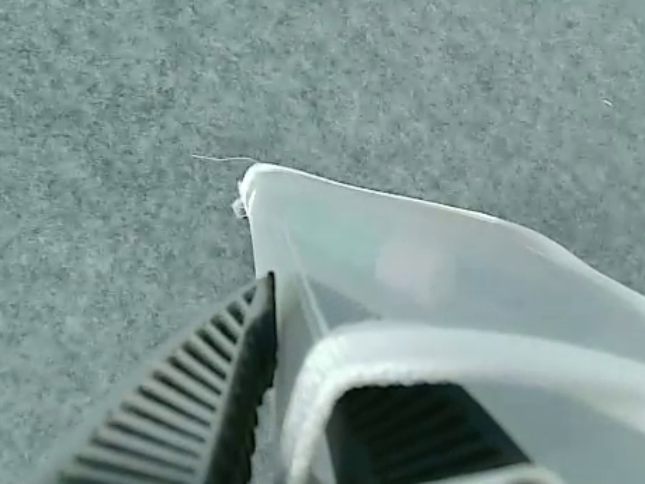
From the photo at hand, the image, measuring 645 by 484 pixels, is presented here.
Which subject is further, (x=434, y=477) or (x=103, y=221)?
(x=103, y=221)

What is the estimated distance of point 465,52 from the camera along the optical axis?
0.344 meters

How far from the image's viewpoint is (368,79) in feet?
1.088

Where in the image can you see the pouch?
(458, 265)

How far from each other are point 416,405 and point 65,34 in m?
0.281

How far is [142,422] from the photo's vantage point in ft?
0.304

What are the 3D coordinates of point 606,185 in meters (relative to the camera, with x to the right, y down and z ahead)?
(0.154, -0.031, 0.339)

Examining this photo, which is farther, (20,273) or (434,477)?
(20,273)

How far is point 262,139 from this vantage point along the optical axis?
0.314 metres

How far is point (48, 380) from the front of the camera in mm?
270

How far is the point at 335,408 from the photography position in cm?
10.1

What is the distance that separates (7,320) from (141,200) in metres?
0.074

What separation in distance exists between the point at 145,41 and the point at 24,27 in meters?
0.055

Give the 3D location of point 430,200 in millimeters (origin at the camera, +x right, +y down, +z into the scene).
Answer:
(55, -21, 322)

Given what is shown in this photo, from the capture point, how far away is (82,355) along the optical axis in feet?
0.901

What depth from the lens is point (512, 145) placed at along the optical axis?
0.336 meters

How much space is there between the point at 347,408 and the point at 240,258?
20.3cm
